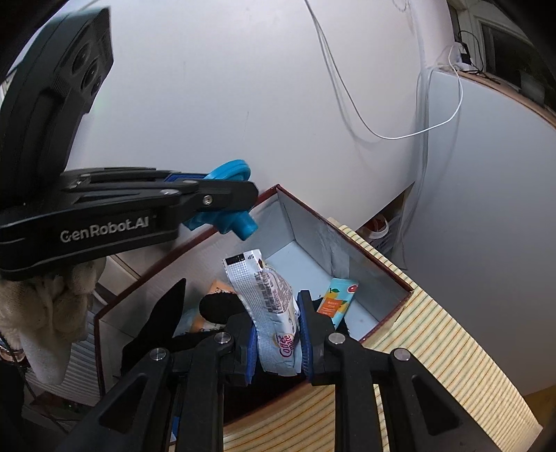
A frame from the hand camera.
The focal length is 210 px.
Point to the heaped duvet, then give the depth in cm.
no heaped duvet in this image
Who's closer to the camera, the orange-and-teal juice packet or the point at (226,370)?
point at (226,370)
What's the as-the-crow-flies distance from the point at (200,91) to the yellow striped cloth at (434,355) in cm?
35.6
